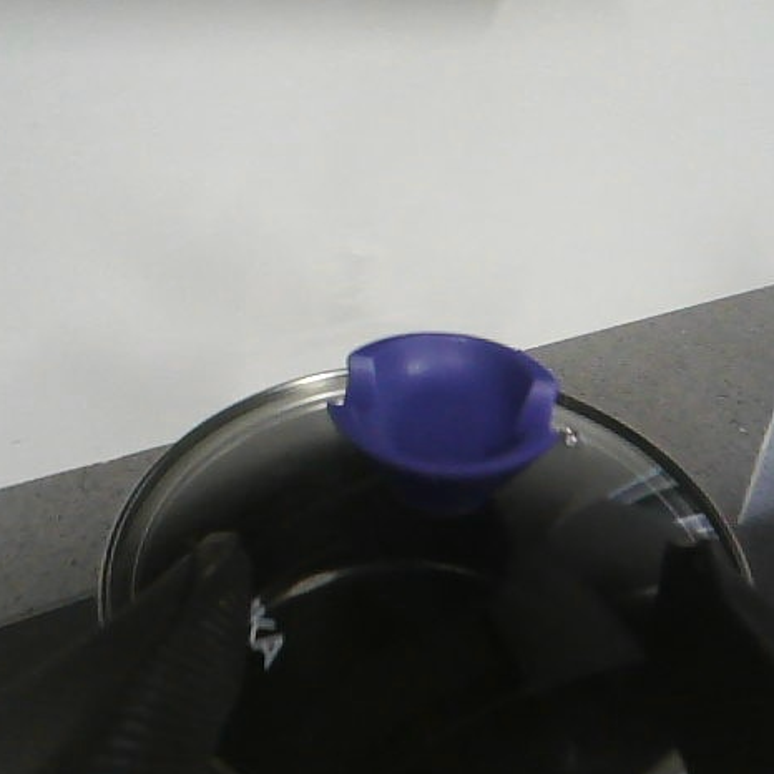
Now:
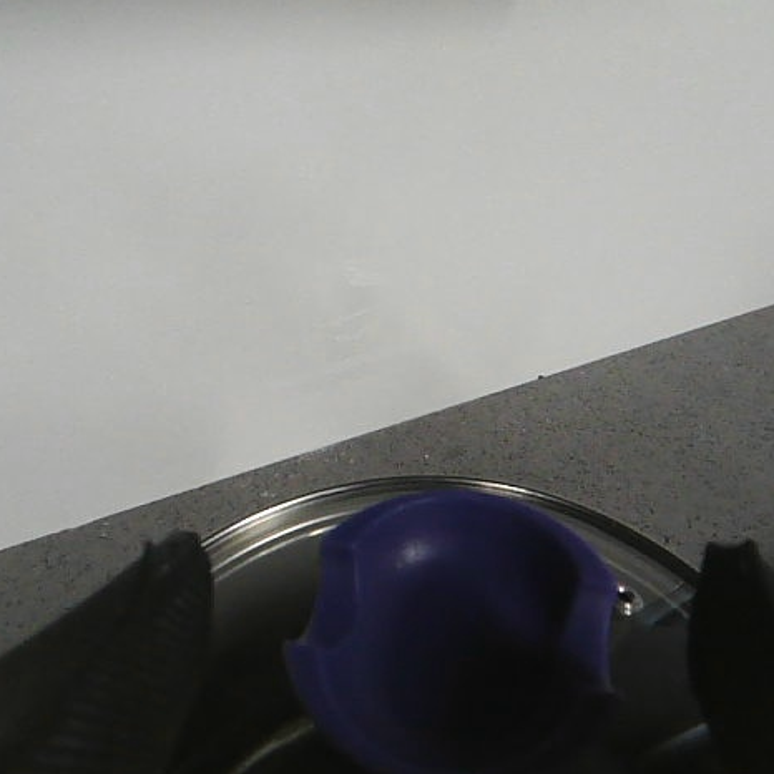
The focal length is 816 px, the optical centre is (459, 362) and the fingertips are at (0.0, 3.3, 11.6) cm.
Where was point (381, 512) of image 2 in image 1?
[390, 340]
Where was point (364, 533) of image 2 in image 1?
[378, 353]
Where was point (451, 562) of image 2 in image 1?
[441, 379]
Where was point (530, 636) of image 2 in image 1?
[498, 425]
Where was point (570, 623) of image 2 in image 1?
[525, 407]
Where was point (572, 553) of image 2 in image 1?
[529, 371]
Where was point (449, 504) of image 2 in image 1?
[441, 340]
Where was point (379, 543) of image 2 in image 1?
[389, 360]
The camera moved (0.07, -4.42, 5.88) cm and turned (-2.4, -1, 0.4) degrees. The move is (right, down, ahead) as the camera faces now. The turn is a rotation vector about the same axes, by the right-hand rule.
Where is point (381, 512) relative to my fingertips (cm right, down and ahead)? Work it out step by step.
In image 1: (390, 340)
Lens distortion: small
Without the rotation = (390, 340) rotated by (2.4, 1, -0.4) degrees = (404, 306)
Shift in y = 306 − 512 = -206 px
Pixels from centre = 306 − 362 = -56 px
Depth = (focal length × move down − pixels from centre × move ahead) / shift = (816 × (-4.42) − (-56) × 5.88) / (-206) = (-3606.72 − (-329.28)) / (-206) = -3277.44 / (-206) = 15.9 cm
Right of the camera = (x − centre x) × depth / focal length = (381 − 459) × 15.9 / 816 = -1.5 cm
Down from the camera = (y − centre y) × depth / focal length = (512 − 362) × 15.9 / 816 = 2.9 cm
Offset = (right, down, depth) − fingertips = (-1.5, 2.9, 15.9) − (0.0, 3.3, 11.6) = (-1.5, -0.4, 4.3) cm
Is that point where the fingertips would close? no
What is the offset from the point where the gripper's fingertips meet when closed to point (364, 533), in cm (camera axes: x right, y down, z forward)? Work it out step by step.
In image 1: (378, 353)
Lens distortion: small
Without the rotation = (378, 353) rotated by (2.4, 1, -0.4) degrees = (392, 319)
Shift in y = 319 − 533 = -214 px
Pixels from centre = 319 − 362 = -43 px
Depth = (focal length × move down − pixels from centre × move ahead) / shift = (816 × (-4.42) − (-43) × 5.88) / (-214) = (-3606.72 − (-252.84)) / (-214) = -3353.88 / (-214) = 15.7 cm
Right of the camera = (x − centre x) × depth / focal length = (364 − 459) × 15.7 / 816 = -1.8 cm
Down from the camera = (y − centre y) × depth / focal length = (533 − 362) × 15.7 / 816 = 3.3 cm
Offset = (right, down, depth) − fingertips = (-1.8, 3.3, 15.7) − (0.0, 3.3, 11.6) = (-1.8, 0.0, 4.1) cm
Is that point where the fingertips would close? no
